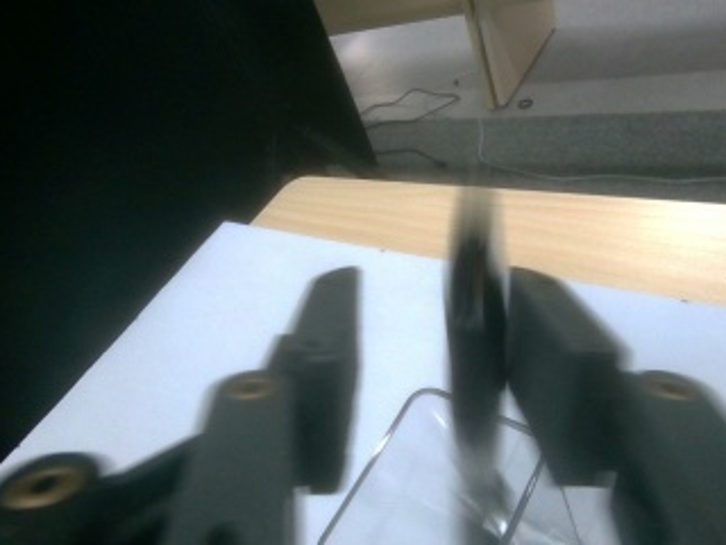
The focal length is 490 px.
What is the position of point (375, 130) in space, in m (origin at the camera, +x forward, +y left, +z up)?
(1.968, -0.053, 0.566)

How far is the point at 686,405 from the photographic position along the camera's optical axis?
62 millimetres

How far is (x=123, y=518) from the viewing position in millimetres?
65

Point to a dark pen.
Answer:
(475,341)

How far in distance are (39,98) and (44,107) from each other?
0.017 m

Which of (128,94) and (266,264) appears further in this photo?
(128,94)

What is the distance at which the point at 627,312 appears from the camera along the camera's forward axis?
25.9 centimetres

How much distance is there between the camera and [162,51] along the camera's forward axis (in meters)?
1.121

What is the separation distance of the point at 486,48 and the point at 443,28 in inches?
35.70

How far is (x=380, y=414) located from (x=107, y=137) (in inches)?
40.49

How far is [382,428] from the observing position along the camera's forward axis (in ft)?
0.890

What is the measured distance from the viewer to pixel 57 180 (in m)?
1.007

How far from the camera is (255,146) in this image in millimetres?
1305

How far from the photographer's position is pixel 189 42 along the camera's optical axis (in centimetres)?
115.7

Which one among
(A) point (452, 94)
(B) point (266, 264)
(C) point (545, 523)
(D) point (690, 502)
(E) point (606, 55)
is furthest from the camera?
(A) point (452, 94)

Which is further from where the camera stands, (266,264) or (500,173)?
(500,173)

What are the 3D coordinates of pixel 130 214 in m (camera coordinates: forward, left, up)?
(1.117, 0.513, 0.129)

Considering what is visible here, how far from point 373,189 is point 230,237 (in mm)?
141
